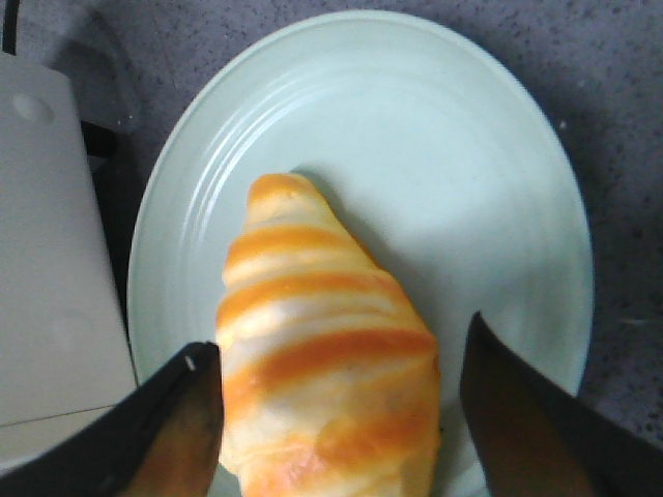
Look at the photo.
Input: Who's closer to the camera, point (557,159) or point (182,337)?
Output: Point (557,159).
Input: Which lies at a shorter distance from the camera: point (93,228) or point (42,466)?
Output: Point (42,466).
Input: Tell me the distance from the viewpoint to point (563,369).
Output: 14.2 cm.
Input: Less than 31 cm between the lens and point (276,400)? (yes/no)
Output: Yes.
